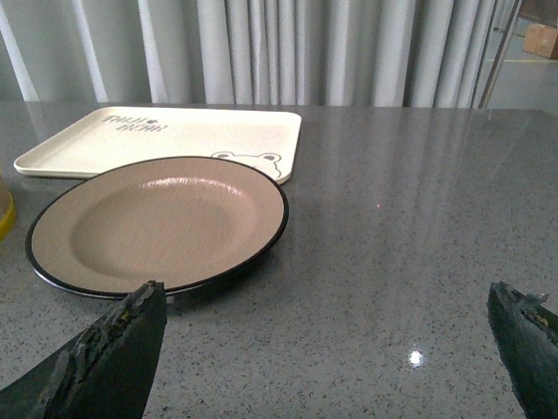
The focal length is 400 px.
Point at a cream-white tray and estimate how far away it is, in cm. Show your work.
Position in the image: (157, 141)
Opposite edges: (45, 140), (296, 147)
Size in the image = √((296 − 45)² + (147 − 140)²) = 251 px
Actual size ≈ 37.4 cm
Depth = focal length × actual size ÷ size in the image = 400 × 37.4 ÷ 251 = 59.6 cm
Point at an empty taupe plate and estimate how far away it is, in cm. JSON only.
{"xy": [157, 221], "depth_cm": 39.0}
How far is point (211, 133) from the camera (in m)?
0.645
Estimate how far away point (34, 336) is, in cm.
29.1
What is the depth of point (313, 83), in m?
0.791
